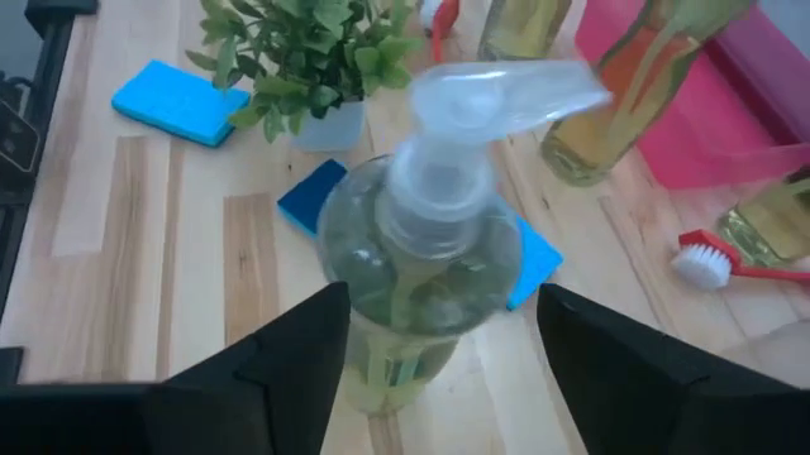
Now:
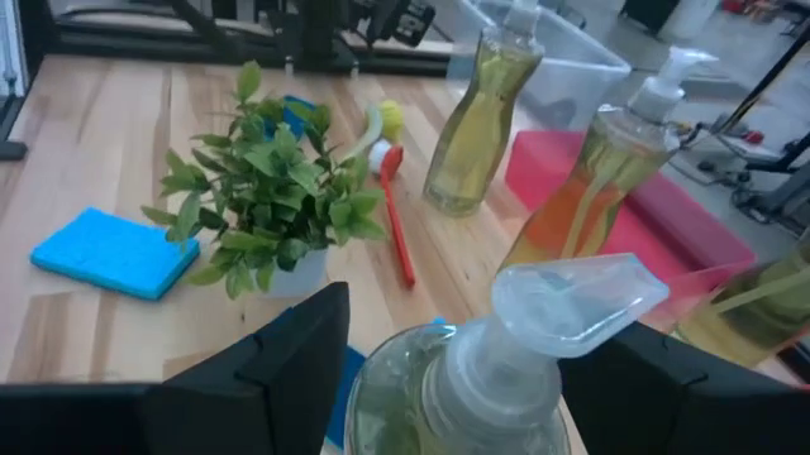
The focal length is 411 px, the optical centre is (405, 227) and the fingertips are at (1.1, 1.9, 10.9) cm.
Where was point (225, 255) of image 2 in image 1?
[261, 100]
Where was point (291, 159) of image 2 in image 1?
[320, 1]
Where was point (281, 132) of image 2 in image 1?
out of view
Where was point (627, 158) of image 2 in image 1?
out of view
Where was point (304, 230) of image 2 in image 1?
[336, 79]
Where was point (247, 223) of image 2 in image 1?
[283, 71]
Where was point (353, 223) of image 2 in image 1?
[383, 71]
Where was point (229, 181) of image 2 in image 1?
[265, 27]
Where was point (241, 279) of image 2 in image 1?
[275, 124]
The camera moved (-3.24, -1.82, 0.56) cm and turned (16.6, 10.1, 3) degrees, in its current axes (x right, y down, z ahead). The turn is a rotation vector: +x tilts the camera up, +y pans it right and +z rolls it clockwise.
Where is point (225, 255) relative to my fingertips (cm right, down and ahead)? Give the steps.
Same point in image 1: (261, 100)
Lens distortion: small
Without the rotation = (261, 100) rotated by (-16.6, -10.1, -3) degrees = (178, 228)
Shift in x = 178 − 225 = -47 px
Pixels from centre = 178 − 405 = -227 px
Depth = (focal length × move right − pixels from centre × move ahead) / shift = (411 × (-3.24) − (-227) × 0.56) / (-47) = (-1331.64 − (-127.12)) / (-47) = -1204.52 / (-47) = 25.6 cm
Right of the camera = (x − centre x) × depth / focal length = (225 − 405) × 25.6 / 411 = -11.2 cm
Down from the camera = (y − centre y) × depth / focal length = (255 − 227) × 25.6 / 411 = 1.7 cm
Offset = (right, down, depth) − fingertips = (-11.2, 1.7, 25.6) − (1.1, 1.9, 10.9) = (-12.3, -0.2, 14.7) cm
Between the fingers? no
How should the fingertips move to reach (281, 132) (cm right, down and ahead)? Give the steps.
Same point in image 1: out of view, so can't triangulate
Depth by eye ≈ 24.4 cm
Right of the camera = (x − centre x) × depth / focal length = (281 − 405) × 24.4 / 411 = -7.4 cm
Down from the camera = (y − centre y) × depth / focal length = (132 − 227) × 24.4 / 411 = -5.6 cm
Offset = (right, down, depth) − fingertips = (-7.4, -5.6, 24.4) − (1.1, 1.9, 10.9) = (-8.5, -7.5, 13.5) cm
Between the fingers? no
